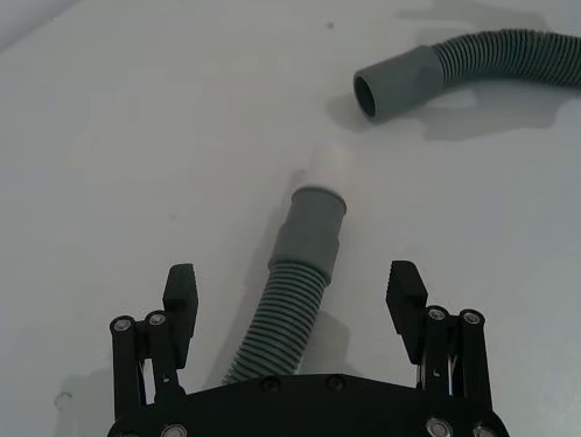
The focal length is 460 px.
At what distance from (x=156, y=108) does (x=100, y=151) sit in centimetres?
3.8

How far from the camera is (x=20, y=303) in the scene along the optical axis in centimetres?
17.7

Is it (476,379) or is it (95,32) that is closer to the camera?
(476,379)

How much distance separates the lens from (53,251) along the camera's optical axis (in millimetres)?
190

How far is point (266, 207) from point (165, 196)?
4.7cm

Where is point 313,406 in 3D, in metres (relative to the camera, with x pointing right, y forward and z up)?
(0.005, 0.097, -0.040)

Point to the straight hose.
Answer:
(312, 236)

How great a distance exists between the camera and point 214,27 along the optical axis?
28.0 cm

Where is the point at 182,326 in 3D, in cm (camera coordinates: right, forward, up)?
(-3.3, 13.9, -3.3)

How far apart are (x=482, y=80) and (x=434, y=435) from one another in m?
0.22

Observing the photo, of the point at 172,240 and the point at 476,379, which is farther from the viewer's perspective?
the point at 172,240

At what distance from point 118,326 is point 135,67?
0.565 feet

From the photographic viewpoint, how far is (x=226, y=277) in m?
0.19

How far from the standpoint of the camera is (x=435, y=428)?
9.7 cm

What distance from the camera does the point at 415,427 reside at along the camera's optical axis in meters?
0.10

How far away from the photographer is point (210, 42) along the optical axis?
272 millimetres

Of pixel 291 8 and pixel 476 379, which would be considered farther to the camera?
pixel 291 8

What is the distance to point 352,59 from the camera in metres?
0.27
